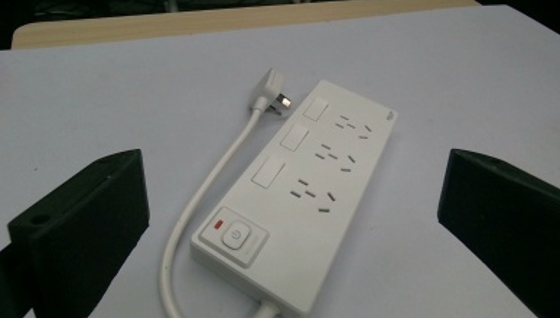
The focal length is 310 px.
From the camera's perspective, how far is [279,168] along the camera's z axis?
0.243 m

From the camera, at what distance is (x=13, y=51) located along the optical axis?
1.056ft

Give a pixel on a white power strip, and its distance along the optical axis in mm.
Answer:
[295,195], 229 mm

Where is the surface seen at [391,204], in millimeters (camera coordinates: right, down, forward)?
(94, 38, 266)

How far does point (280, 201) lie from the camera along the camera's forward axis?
0.737 ft

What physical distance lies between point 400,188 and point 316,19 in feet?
1.070

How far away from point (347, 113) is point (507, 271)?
0.229 m

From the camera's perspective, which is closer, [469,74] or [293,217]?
[293,217]

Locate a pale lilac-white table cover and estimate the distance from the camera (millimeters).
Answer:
(113, 94), 303 millimeters

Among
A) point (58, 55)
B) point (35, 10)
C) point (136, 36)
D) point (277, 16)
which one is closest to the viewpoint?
point (58, 55)

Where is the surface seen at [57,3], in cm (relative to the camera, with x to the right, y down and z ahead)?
(-103.5, -72.0, 141.9)

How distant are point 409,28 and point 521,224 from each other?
468mm

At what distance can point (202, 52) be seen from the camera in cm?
36.6

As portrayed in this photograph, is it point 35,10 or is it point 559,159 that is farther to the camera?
point 35,10

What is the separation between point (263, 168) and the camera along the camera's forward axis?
24.0cm

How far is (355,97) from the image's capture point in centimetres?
31.2

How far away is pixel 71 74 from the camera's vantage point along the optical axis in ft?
1.023

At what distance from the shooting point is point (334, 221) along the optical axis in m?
0.221

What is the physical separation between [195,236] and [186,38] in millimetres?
272
